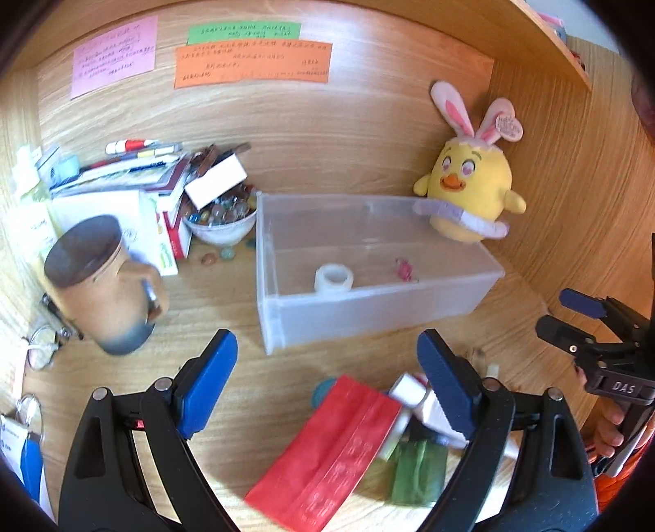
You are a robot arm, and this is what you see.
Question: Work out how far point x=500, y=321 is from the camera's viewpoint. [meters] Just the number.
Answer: 0.27

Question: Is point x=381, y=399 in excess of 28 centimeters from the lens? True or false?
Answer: false

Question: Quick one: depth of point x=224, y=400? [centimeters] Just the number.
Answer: 18

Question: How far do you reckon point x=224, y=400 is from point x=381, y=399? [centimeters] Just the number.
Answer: 13

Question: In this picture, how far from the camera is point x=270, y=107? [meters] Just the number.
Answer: 0.29

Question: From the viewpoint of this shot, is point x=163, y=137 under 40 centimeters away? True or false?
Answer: true

